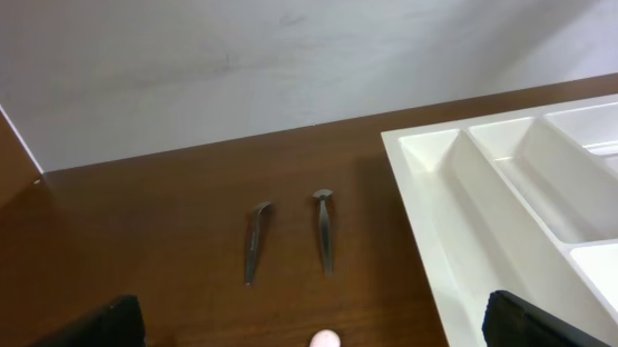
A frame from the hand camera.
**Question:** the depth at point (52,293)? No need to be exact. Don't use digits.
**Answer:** thirty-seven centimetres

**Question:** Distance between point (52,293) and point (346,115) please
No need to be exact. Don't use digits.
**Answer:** forty-seven centimetres

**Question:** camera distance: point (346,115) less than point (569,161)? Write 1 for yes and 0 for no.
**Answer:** 0

